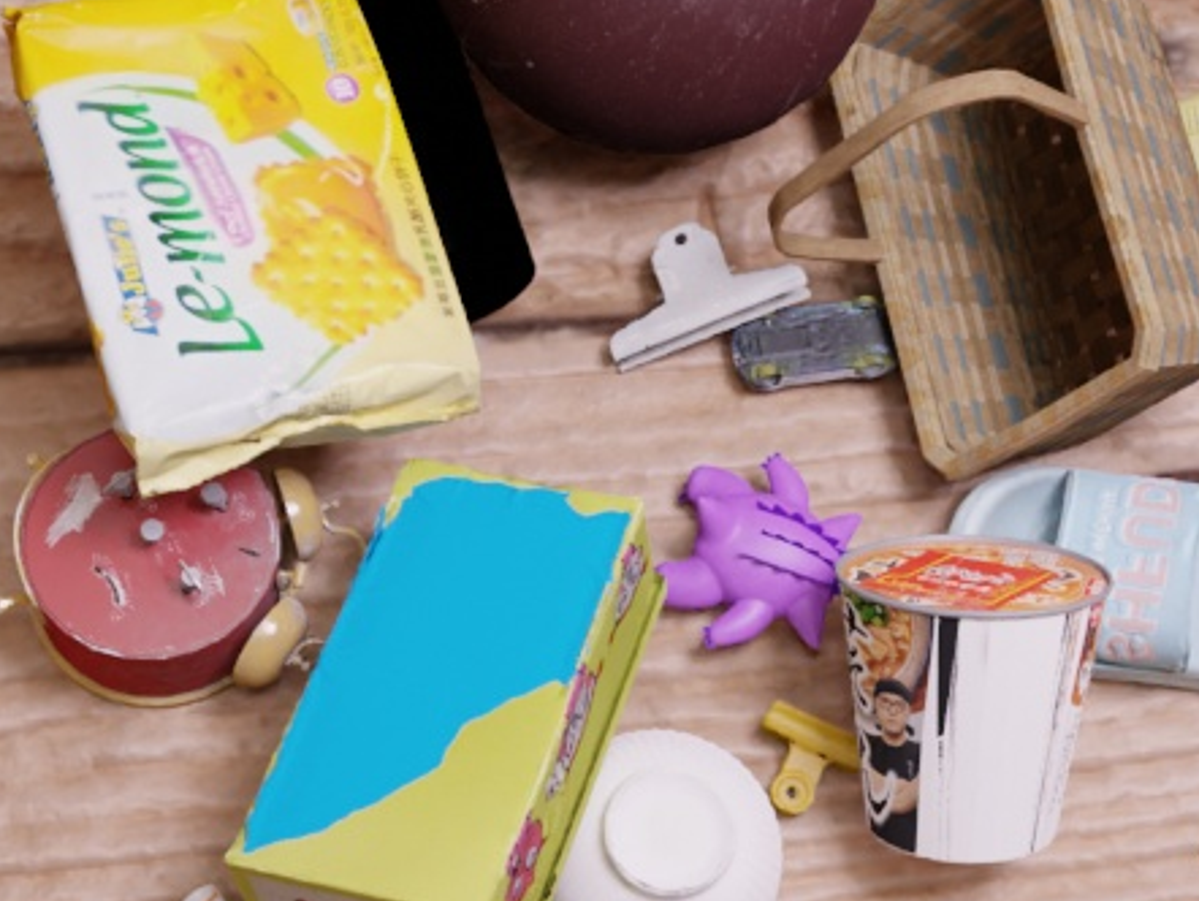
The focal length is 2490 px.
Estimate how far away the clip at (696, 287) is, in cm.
121.6
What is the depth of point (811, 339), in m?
1.216
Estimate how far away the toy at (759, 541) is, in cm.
117.2
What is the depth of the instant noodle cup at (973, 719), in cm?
111.8
